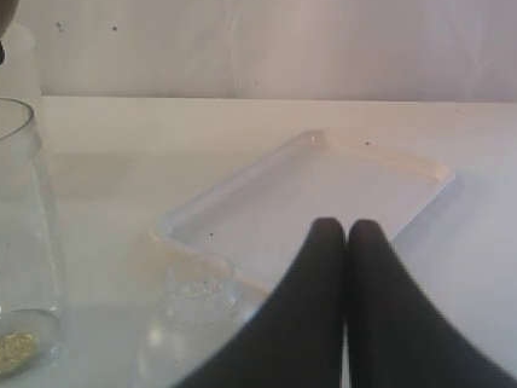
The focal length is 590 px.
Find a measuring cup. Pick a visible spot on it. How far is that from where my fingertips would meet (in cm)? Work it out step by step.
Where the fingertips would meet: pixel (345, 287), depth ≈ 12.0 cm
Measuring cup: pixel (7, 258), depth ≈ 33.7 cm
Ahead = object depth - fingertip depth = 33.7 - 12.0 = 21.7 cm
Right of the fingertips ≈ -18.6 cm
Down from the fingertips ≈ 4.3 cm
Straight-line distance = sqrt(ahead^2 + right^2 + down^2) = sqrt(21.7^2 + (-18.6)^2 + 4.3^2) = 28.9 cm
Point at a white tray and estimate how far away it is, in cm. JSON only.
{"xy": [251, 219], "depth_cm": 50.9}
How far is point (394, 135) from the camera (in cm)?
66.1
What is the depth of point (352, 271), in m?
0.095
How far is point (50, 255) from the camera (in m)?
0.360
